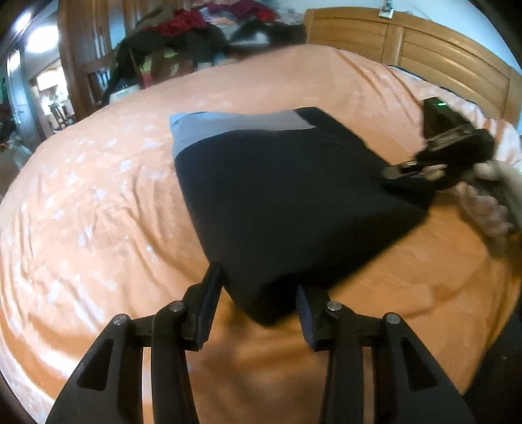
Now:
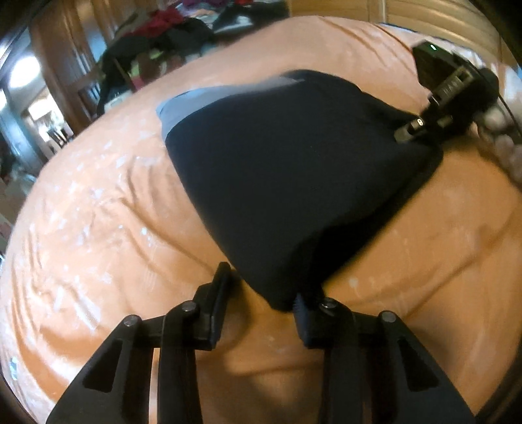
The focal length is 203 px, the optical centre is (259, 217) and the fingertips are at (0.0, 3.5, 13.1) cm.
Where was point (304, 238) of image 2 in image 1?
[290, 270]
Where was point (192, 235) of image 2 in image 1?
[193, 258]
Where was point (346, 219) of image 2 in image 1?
[328, 261]
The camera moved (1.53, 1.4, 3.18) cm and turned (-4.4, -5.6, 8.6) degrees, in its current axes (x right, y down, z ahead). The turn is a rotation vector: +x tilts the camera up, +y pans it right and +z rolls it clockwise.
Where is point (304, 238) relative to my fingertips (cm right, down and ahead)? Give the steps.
Match in image 1: (290, 270)
Lens distortion: too large to triangulate
Estimated depth ≈ 11.8 cm
Right of the camera = (x - centre x) * depth / focal length = (304 - 259) * 11.8 / 203 = 2.6 cm
Down from the camera = (y - centre y) * depth / focal length = (238 - 217) * 11.8 / 203 = 1.2 cm
Offset = (right, down, depth) - fingertips = (2.6, 1.2, 11.8) - (0.0, 3.5, 13.1) = (2.6, -2.3, -1.3) cm
Between the fingers? no
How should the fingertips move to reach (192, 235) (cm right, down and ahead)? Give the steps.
Match in image 1: (193, 258)
Lens distortion: small
Without the rotation = (193, 258) rotated by (4.4, 5.6, -8.6) degrees = (220, 249)
Shift in x = 220 - 192 = 28 px
Pixels from centre = 220 - 259 = -39 px
Depth = (focal length * move right - pixels from centre * move ahead) / shift = (203 * 1.53 - (-39) * 3.18) / 28 = (310.59 - (-124.02)) / 28 = 434.61 / 28 = 15.5 cm
Right of the camera ≈ -5.4 cm
Down from the camera ≈ 1.4 cm
Offset = (right, down, depth) - fingertips = (-5.4, 1.4, 15.5) - (0.0, 3.5, 13.1) = (-5.4, -2.1, 2.4) cm
Between the fingers? no
